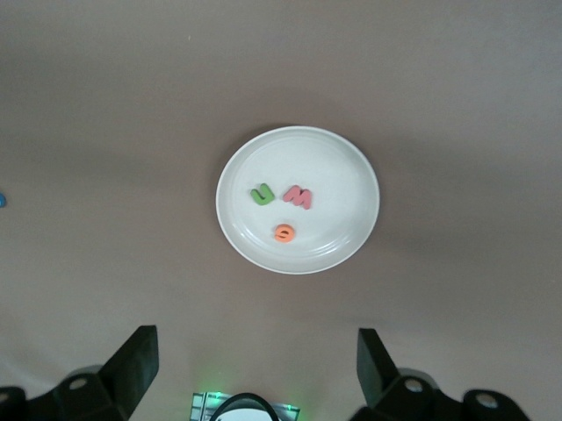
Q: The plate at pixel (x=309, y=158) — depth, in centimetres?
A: 40.9 cm.
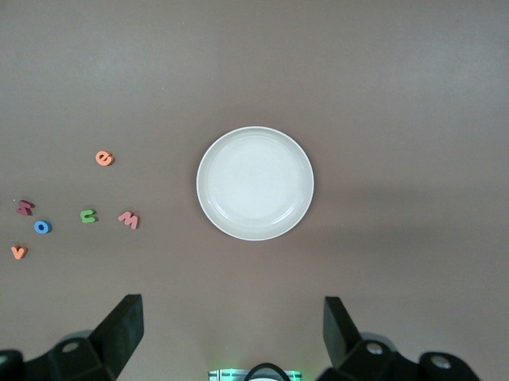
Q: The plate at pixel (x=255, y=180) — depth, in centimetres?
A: 54.1 cm.
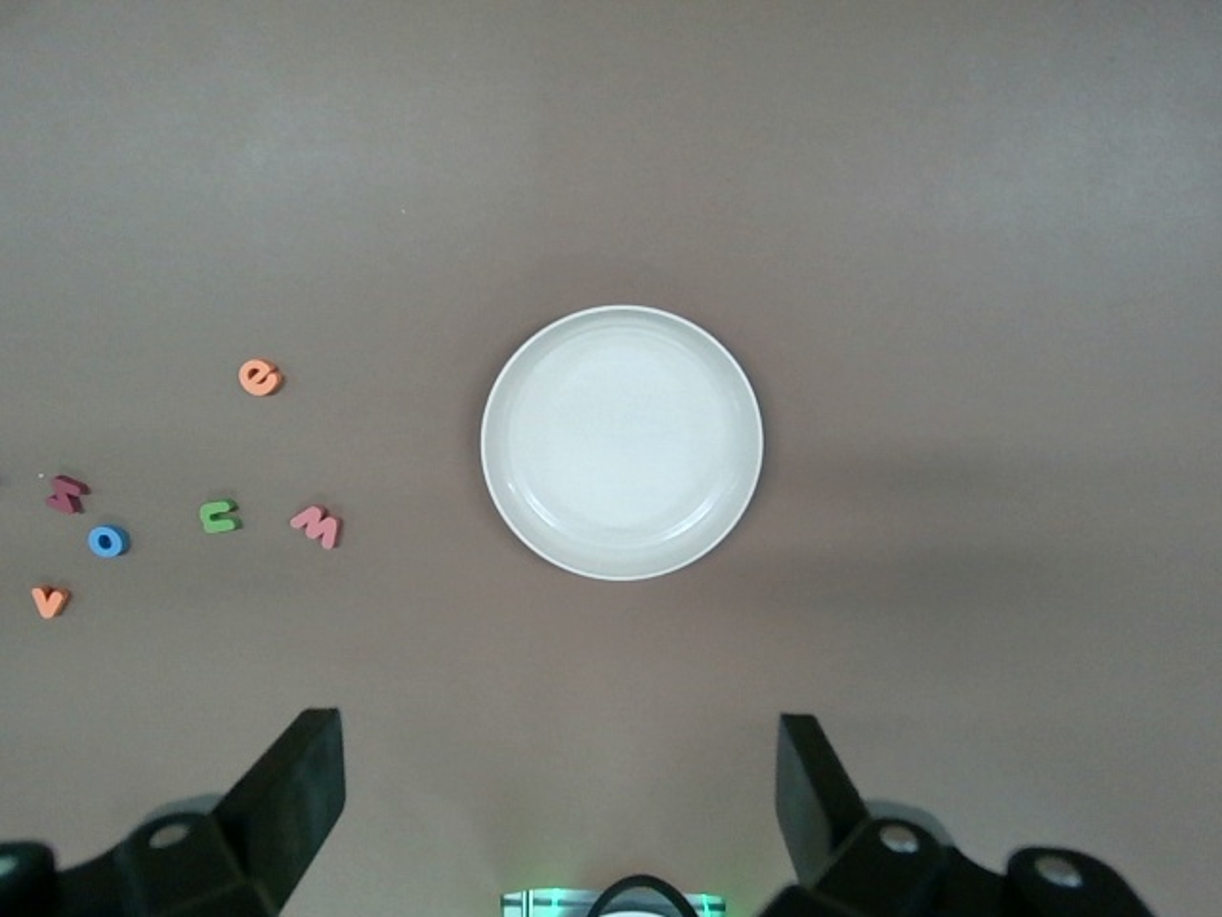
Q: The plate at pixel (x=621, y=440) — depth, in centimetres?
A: 54.2 cm.
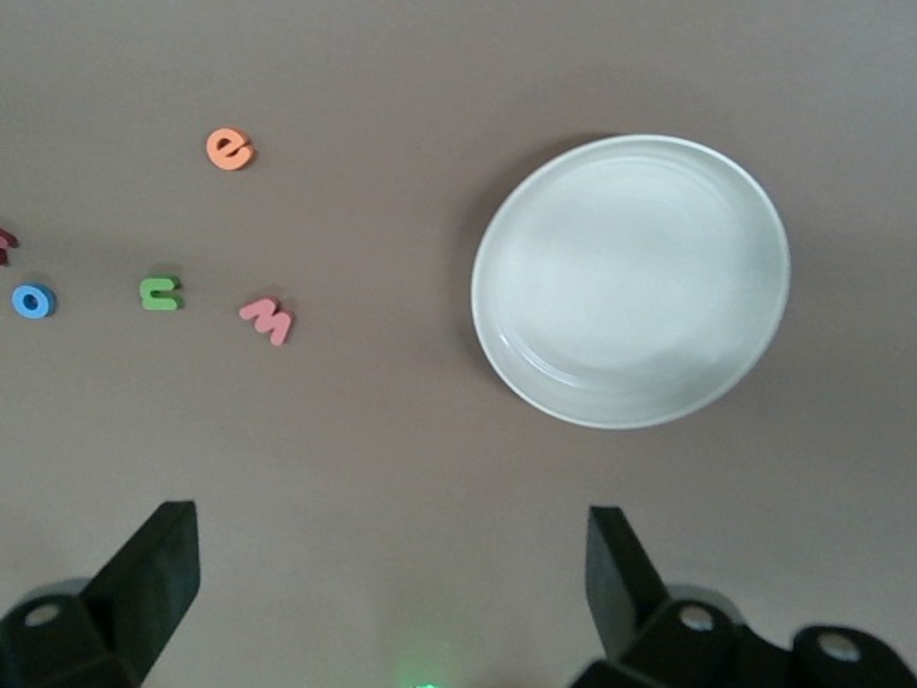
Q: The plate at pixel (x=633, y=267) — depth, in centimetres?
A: 43.5 cm.
